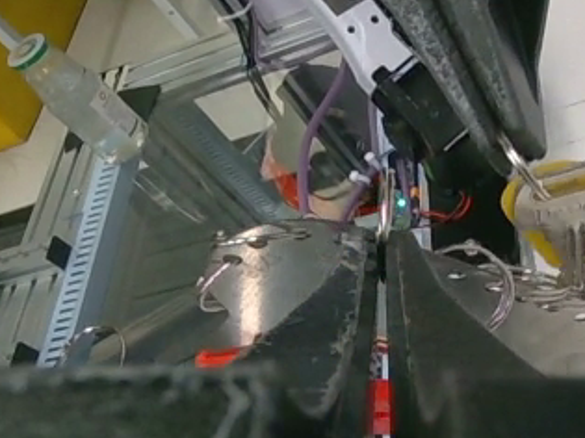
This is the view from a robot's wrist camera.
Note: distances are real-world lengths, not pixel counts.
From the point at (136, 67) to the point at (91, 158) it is 15.1 cm.
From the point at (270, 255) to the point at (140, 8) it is 275.3 cm.
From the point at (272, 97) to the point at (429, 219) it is 37.2 cm.
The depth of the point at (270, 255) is 15.1 cm.
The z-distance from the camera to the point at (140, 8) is 272.8 cm.
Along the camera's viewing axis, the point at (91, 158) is 91.8 cm out.
